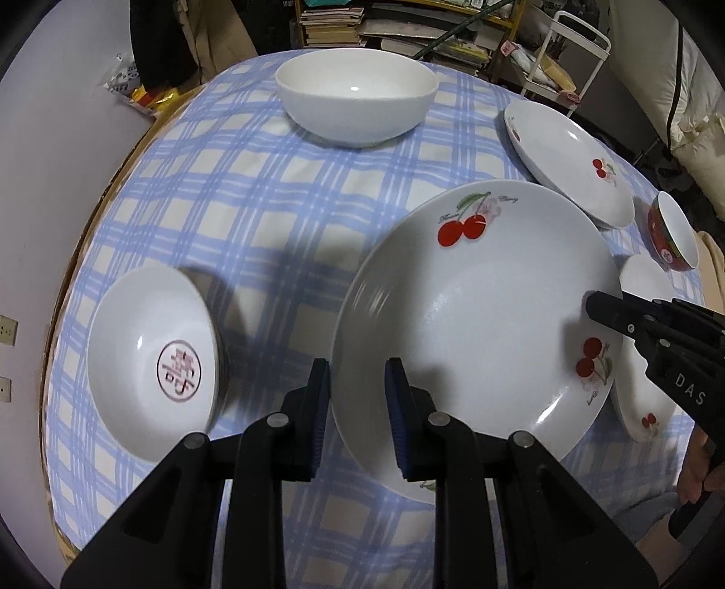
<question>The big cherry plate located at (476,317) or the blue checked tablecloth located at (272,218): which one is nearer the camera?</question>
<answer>The big cherry plate</answer>
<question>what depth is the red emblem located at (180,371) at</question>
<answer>15.5 cm</answer>
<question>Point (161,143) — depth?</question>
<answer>23.8 cm</answer>
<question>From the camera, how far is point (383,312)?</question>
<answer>12.8 cm</answer>
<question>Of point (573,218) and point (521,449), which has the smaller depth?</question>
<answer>Point (521,449)</answer>
